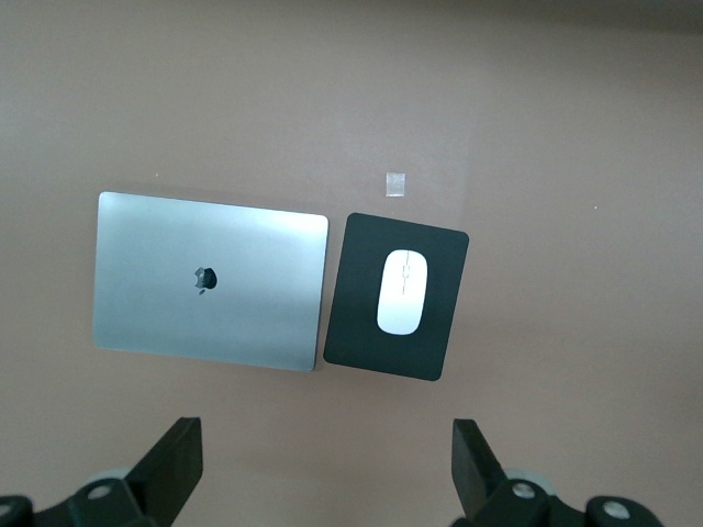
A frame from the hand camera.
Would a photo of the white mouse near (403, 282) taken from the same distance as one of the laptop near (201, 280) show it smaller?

yes

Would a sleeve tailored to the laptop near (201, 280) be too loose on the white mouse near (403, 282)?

yes

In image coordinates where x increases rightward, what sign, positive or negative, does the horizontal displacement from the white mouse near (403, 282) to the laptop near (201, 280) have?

negative

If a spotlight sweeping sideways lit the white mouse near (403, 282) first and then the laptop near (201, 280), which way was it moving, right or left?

left

